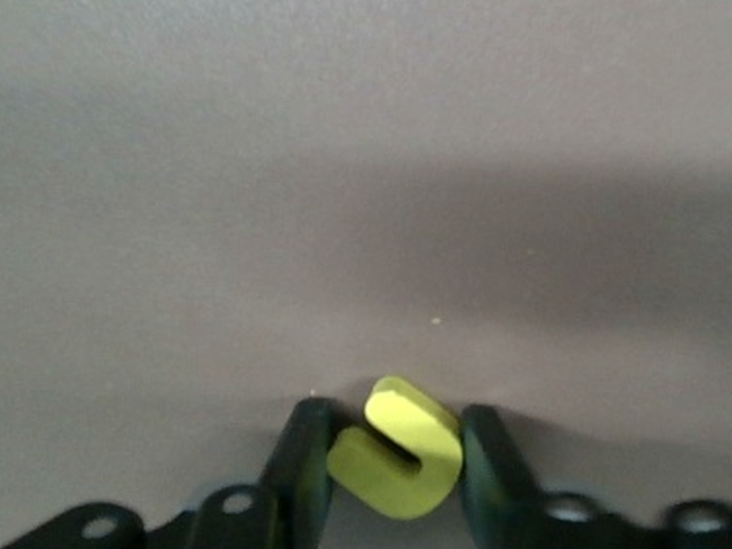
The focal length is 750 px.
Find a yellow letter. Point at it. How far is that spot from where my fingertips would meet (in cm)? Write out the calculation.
Where the fingertips would meet: pixel (405, 449), depth ≈ 16.4 cm
Yellow letter: pixel (397, 449), depth ≈ 15.7 cm
Forward = object depth − fingertip depth = 15.7 − 16.4 = -0.7 cm
Right of the fingertips ≈ -0.1 cm
Down from the fingertips ≈ -0.3 cm
Straight-line distance = √(forward² + right² + down²) = √((-0.7)² + (-0.1)² + (-0.3)²) = 0.8 cm
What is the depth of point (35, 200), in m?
0.155
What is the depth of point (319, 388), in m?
0.156
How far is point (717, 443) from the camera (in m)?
0.152
